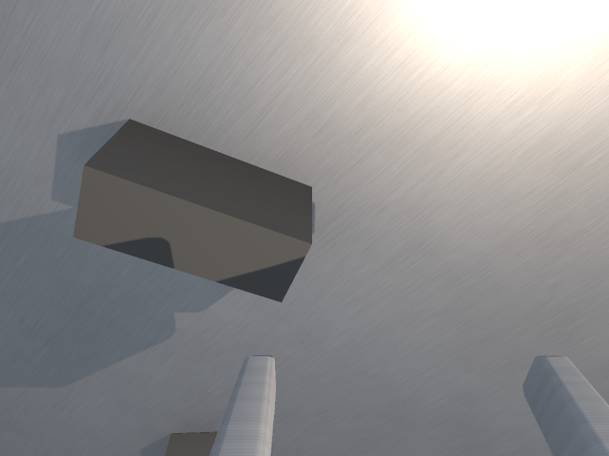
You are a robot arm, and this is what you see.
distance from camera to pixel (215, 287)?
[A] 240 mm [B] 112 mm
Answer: A
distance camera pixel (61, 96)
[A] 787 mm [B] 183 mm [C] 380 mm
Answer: B
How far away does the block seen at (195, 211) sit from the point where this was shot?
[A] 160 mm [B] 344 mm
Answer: A
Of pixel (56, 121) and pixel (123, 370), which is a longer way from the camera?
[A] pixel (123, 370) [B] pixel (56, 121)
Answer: A
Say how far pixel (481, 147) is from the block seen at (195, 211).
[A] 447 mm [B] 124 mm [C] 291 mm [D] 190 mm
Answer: B
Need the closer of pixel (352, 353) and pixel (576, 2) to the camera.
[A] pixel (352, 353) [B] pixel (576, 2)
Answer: B
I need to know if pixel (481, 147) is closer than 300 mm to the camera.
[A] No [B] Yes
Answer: B
